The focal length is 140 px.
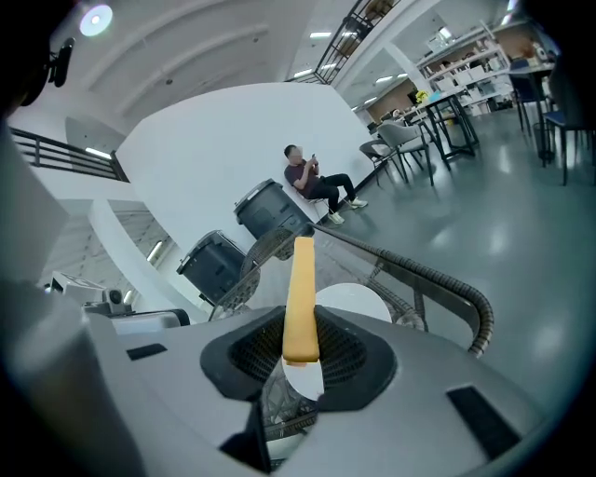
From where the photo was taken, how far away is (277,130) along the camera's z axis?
184.5 cm

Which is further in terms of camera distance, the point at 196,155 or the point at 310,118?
the point at 310,118

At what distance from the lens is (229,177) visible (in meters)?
1.777

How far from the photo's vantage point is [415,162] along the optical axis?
1.659 meters

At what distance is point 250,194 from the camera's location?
1224 mm

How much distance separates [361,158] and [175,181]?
3150mm

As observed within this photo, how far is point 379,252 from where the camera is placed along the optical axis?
8.19 inches

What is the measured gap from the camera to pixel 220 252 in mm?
1269

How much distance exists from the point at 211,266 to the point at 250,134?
1.888 metres

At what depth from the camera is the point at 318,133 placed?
2035 millimetres

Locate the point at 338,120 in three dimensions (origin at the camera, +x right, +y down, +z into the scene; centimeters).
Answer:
(72.9, -215.8, 210.9)

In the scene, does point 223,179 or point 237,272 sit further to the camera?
point 223,179

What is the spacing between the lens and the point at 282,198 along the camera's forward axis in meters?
1.359

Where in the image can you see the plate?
[353, 303]

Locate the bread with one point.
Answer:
[300,299]

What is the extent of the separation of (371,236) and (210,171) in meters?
2.197

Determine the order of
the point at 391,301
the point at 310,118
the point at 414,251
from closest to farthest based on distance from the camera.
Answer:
the point at 391,301, the point at 414,251, the point at 310,118

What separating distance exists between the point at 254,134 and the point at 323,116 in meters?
1.275

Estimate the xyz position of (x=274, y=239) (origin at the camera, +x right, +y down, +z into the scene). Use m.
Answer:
(-0.189, 0.020, 1.058)
